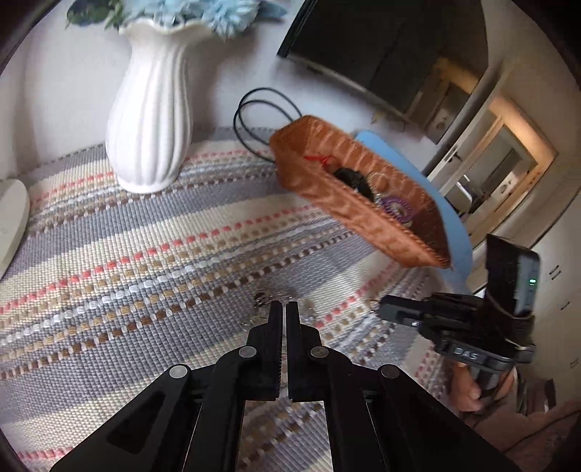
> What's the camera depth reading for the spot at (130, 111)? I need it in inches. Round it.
5 inches.
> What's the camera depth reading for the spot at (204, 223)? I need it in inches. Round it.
8 inches.
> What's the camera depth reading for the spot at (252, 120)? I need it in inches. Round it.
14 inches.
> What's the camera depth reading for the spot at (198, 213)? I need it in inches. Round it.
8 inches.
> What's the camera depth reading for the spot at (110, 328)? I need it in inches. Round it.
5 inches.
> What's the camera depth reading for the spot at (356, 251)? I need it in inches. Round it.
11 inches.
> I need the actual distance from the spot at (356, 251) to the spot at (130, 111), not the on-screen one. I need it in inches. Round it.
11 inches.
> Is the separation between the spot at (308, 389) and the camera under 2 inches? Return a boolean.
False
